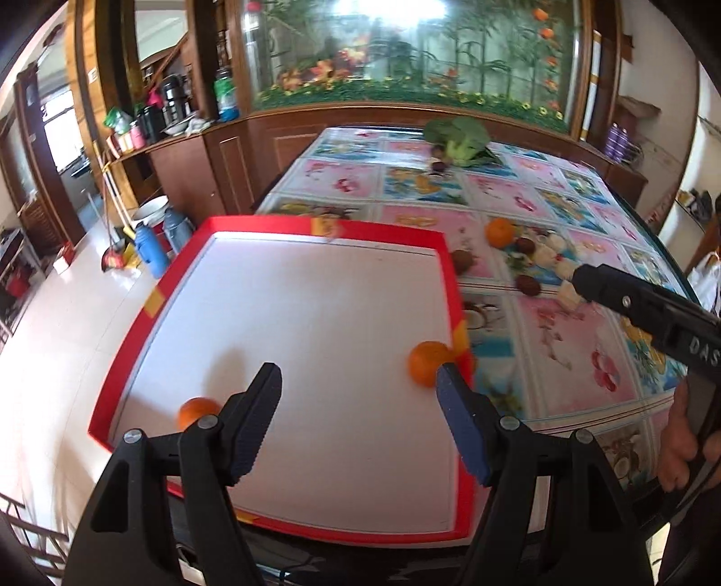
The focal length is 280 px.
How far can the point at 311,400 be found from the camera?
16.7cm

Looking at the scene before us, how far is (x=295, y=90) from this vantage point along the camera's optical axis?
101.9cm

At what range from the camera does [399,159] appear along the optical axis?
1.499 feet

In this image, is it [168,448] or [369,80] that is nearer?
[168,448]

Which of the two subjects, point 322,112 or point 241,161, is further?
point 241,161

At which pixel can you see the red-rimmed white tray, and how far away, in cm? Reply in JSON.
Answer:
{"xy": [444, 257], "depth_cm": 24.1}

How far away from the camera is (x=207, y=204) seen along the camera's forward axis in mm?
1293

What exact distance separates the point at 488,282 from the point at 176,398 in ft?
0.934

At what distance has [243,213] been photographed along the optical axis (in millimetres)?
1410

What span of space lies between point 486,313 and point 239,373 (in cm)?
20.3

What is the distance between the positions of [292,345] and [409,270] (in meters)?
0.125

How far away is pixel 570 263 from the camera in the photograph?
24.4 cm

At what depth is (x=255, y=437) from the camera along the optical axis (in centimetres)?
7.8

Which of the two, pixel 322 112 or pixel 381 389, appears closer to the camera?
pixel 381 389

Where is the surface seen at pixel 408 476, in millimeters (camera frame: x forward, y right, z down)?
(135, 29, 104)

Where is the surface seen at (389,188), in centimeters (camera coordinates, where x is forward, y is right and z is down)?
(37.4, 4.5, -15.5)

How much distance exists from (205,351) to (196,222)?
153.2cm

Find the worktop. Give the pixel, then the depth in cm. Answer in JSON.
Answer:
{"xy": [581, 360], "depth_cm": 18.0}

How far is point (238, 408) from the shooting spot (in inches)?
3.11
